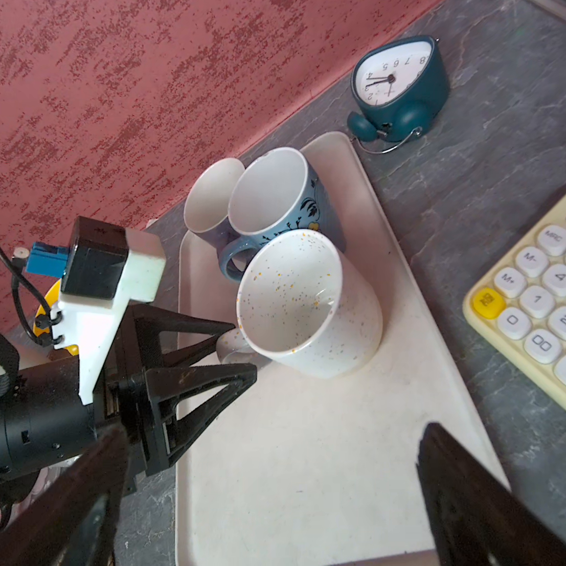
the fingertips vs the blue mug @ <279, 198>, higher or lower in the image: lower
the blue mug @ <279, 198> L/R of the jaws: right
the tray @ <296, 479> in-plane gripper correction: right 1.0 inches, down 7.5 inches
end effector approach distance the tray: 4.2 inches
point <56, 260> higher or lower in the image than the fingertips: higher
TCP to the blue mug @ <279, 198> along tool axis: 9.9 inches
